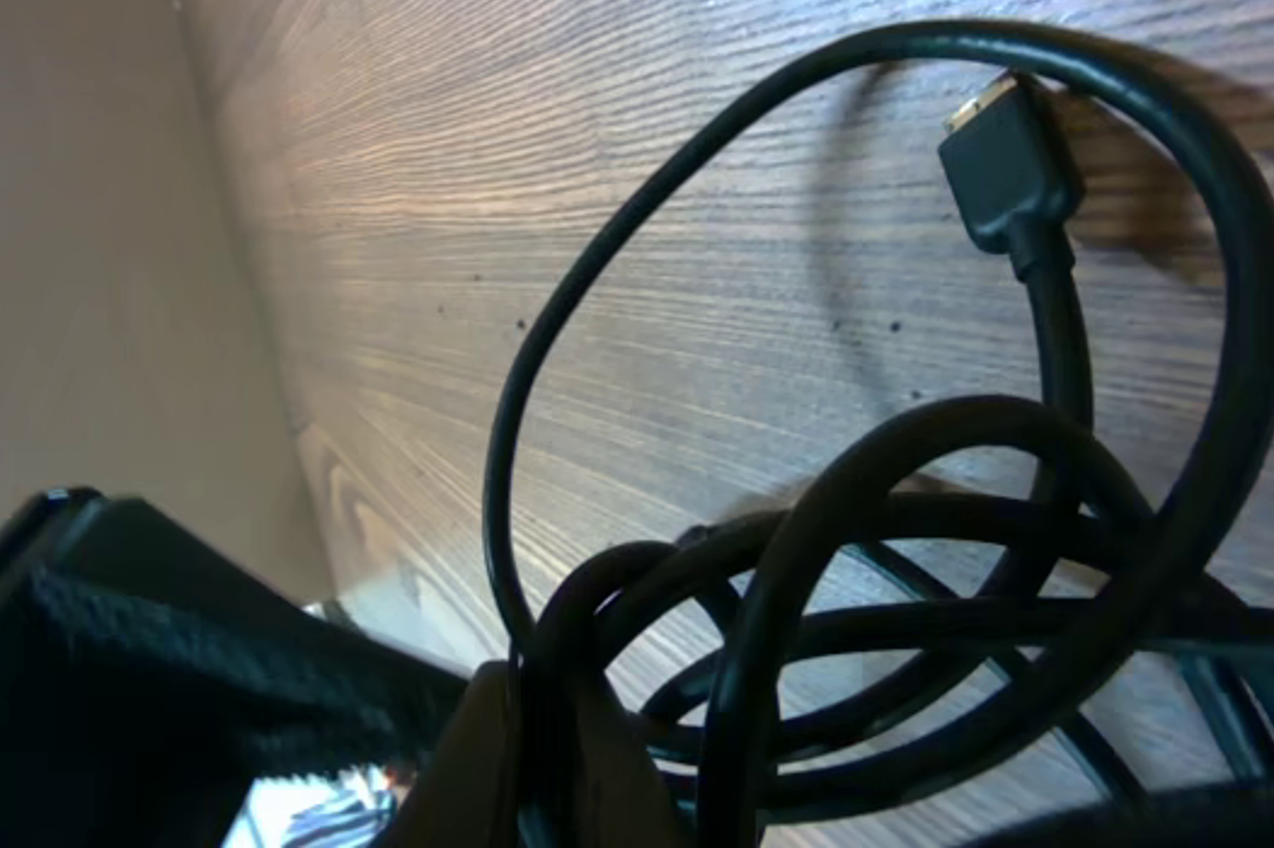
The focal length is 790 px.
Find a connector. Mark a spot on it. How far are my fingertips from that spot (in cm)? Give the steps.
Where the fingertips would meet: at (542, 698), depth ≈ 9.5 cm
Connector: at (1013, 173), depth ≈ 11.3 cm
Ahead = object depth - fingertip depth = 11.3 - 9.5 = 1.8 cm
Right of the fingertips ≈ 6.8 cm
Down from the fingertips ≈ -6.9 cm
Straight-line distance = sqrt(ahead^2 + right^2 + down^2) = sqrt(1.8^2 + 6.8^2 + (-6.9)^2) = 9.9 cm
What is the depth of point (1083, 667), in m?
0.082
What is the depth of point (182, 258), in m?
0.719
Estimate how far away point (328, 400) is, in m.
0.608
